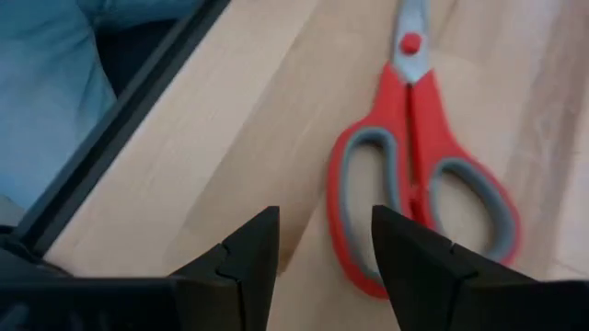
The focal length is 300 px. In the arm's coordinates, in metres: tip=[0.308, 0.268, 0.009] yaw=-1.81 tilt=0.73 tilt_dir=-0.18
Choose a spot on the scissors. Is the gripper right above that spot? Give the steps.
Scissors: at (419, 156)
Where the gripper would land: (323, 225)
Error right in the image ≈ 0.041 m
Error up in the image ≈ 0.027 m
Image right, in the arm's axes = (cos(yaw), sin(yaw)) = (cos(-1.81), sin(-1.81)) = (-0.237, -0.972)
Image up, in the arm's axes = (-sin(yaw), cos(yaw)) = (0.972, -0.237)
Move = error right × image right + error up × image up = 0.041 × (-0.237, -0.972) + 0.027 × (0.972, -0.237) = (0.017, -0.046) m
Goal = tip + move = (0.308, 0.268) + (0.017, -0.046) = (0.325, 0.222) m
Length of the move = √(0.017² + (-0.046)²) = 0.049 m
Lined up (within 0.02 m)? 0.049 ≥ 0.02, so no
